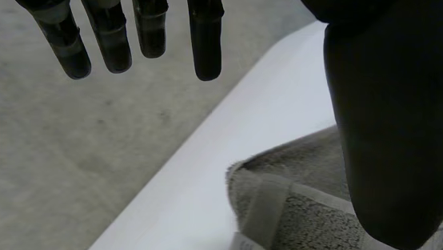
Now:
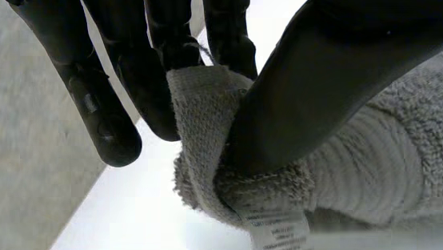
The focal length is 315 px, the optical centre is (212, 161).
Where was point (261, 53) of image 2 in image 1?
[218, 197]
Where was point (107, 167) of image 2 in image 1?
out of view
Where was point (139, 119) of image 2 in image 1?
out of view
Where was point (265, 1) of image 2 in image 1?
[230, 139]
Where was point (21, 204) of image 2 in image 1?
out of view
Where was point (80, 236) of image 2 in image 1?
out of view
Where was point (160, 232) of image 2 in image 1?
out of view
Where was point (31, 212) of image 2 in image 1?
out of view
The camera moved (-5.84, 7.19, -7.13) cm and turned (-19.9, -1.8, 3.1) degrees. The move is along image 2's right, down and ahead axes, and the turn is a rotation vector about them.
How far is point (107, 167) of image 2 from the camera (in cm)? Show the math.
Same point in image 1: out of view, so can't triangulate
Depth by eye ≈ 63.6 cm
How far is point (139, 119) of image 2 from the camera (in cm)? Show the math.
Same point in image 1: out of view, so can't triangulate
Depth by eye ≈ 65.7 cm
